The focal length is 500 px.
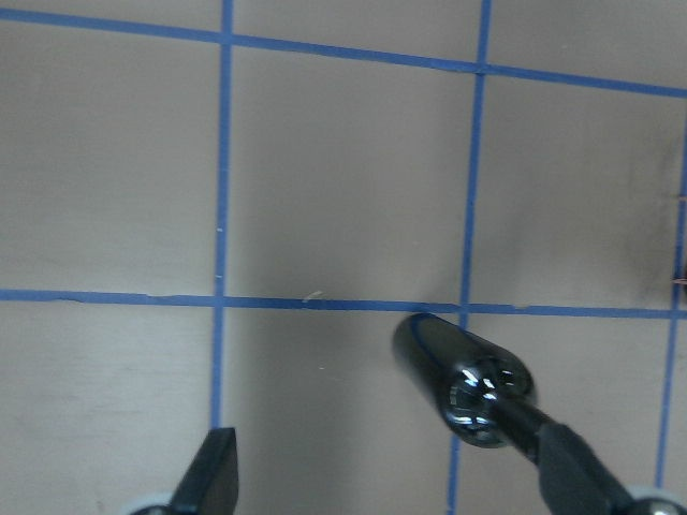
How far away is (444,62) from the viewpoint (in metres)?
0.482

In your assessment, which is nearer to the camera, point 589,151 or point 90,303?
point 90,303

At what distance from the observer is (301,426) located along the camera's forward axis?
1.590ft

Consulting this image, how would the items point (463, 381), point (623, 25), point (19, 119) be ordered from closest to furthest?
point (463, 381) → point (19, 119) → point (623, 25)

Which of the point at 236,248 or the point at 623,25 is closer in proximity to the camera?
the point at 236,248

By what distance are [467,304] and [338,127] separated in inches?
8.56

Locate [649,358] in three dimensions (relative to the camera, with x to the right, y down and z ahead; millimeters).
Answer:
(330, 112, 541)

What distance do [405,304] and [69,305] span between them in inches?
12.21

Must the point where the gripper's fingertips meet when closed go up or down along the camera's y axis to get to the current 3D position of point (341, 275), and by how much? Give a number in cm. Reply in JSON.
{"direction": "up", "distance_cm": 4.0}

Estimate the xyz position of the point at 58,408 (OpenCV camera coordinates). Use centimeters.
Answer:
(-26.2, 13.7, 44.8)

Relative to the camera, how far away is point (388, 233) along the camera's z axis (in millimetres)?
485

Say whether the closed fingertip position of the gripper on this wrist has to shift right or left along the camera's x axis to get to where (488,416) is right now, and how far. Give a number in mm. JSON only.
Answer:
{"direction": "right", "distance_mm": 81}

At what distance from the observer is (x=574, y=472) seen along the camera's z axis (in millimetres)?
124

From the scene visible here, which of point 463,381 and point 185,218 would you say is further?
point 185,218

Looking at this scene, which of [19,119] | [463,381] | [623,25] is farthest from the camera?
[623,25]

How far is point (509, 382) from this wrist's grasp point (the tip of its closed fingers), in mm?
199

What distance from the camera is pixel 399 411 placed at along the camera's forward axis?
50.0cm

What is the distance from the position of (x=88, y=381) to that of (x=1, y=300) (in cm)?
10.3

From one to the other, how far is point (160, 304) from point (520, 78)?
41.1cm

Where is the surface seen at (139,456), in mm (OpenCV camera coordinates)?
(-195, 187, 462)

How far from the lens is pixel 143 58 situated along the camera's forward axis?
1.440 ft

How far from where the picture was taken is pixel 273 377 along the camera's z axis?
47.7cm

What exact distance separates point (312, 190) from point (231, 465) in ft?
1.158

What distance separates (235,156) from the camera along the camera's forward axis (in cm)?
45.8

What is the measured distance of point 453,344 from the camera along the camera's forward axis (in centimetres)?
37.5

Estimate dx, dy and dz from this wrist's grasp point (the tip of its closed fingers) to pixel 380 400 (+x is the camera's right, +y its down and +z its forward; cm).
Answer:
(2.0, 8.5, 33.5)

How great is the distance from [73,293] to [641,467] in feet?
2.016
